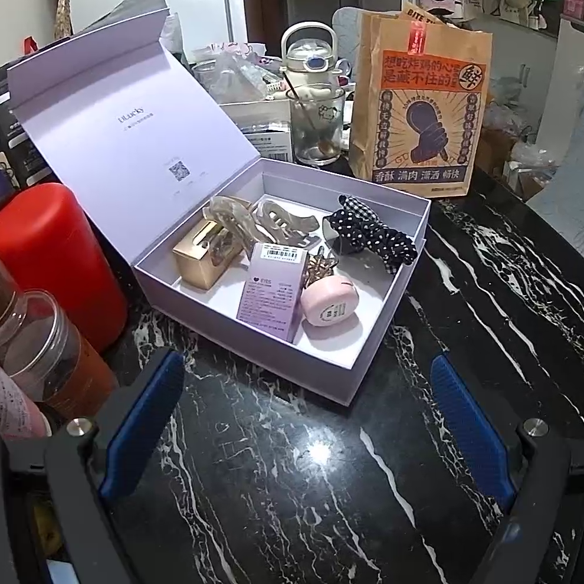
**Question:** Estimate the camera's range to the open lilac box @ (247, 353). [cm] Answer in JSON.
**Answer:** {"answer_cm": 29.9}

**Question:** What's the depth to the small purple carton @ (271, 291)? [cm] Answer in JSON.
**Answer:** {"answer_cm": 31.4}

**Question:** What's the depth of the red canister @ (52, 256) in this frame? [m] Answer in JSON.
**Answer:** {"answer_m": 0.233}

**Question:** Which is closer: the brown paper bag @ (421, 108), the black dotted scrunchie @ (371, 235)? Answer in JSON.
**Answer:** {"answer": "black dotted scrunchie"}

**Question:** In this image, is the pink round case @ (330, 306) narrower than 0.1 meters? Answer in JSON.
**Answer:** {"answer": true}

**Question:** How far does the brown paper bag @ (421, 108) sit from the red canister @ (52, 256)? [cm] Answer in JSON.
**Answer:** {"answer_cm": 40.6}

